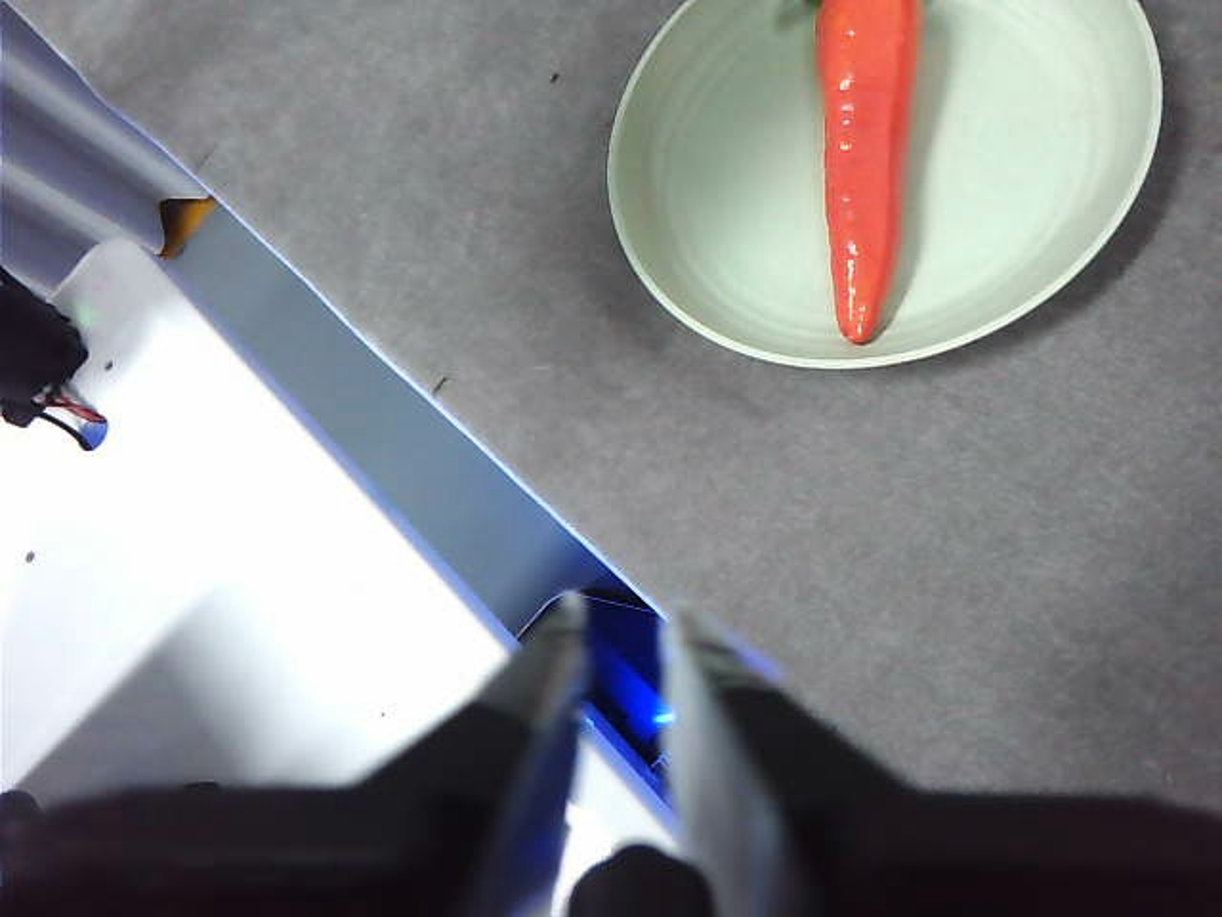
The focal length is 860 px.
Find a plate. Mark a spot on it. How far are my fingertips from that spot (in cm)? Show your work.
Where the fingertips would meet: at (625, 622), depth ~ 13.4 cm
Plate: at (728, 228), depth ~ 35.4 cm
Forward = object depth - fingertip depth = 35.4 - 13.4 = 22.0 cm
Right of the fingertips ~ 4.2 cm
Down from the fingertips ~ -12.0 cm
Total distance = sqrt(forward**2 + right**2 + down**2) = sqrt(22.0**2 + 4.2**2 + (-12.0)**2) = 25.4 cm
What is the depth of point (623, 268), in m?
0.37
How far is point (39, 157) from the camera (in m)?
1.24
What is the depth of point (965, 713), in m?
0.28
